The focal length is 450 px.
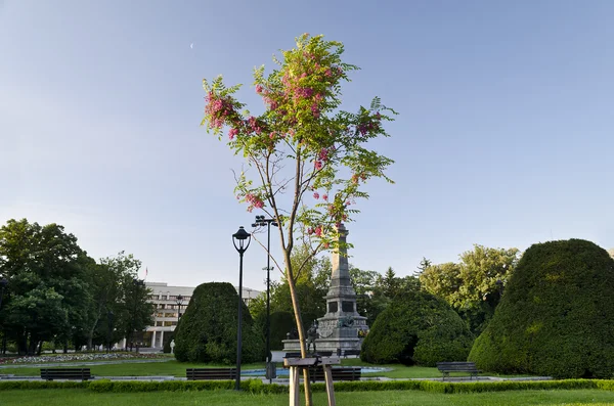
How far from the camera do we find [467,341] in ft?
69.1

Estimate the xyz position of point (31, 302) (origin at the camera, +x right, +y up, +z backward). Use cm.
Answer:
(-2085, -750, -3400)

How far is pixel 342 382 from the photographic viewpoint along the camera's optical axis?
13133mm

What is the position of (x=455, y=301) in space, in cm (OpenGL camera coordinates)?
(1430, -943, -4319)

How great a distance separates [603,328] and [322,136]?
11.6 metres

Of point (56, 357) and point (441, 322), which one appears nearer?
point (441, 322)

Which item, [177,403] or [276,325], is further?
[276,325]

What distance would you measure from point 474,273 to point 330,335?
16.2 m

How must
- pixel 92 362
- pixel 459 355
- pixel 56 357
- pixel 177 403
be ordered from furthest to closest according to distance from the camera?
pixel 56 357, pixel 92 362, pixel 459 355, pixel 177 403

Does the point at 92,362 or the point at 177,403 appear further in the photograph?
the point at 92,362

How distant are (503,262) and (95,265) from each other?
45.4 m

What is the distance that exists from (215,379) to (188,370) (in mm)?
1058

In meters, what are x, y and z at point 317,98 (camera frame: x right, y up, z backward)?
(0.19, 1.84, -7.92)

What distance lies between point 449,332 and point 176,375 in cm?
1230

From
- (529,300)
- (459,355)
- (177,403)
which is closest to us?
(177,403)

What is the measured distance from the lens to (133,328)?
5491 centimetres

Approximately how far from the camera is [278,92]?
861cm

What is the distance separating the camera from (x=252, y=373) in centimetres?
1911

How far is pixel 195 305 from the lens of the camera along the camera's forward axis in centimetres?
2361

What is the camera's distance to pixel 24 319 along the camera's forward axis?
33.9 metres

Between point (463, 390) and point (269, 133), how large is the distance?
29.0ft

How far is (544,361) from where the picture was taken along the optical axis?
14.3 metres

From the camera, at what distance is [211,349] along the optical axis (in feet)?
71.9
